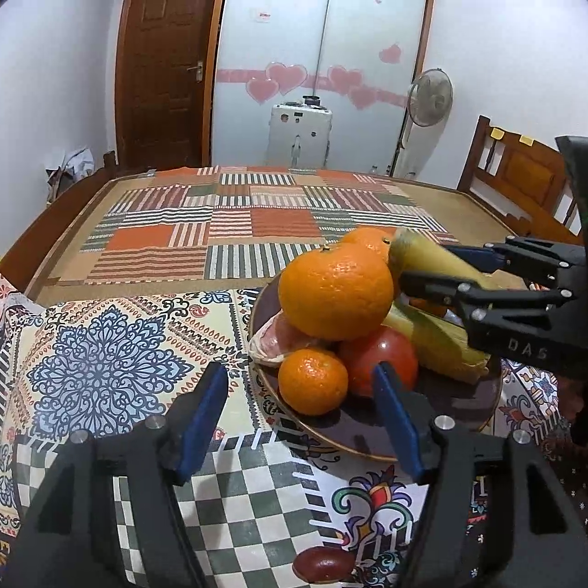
the small orange_width	3.5 centimetres
farther object (the patterned cloth | the small orange)	the patterned cloth
range to the dark plate	13.5 centimetres
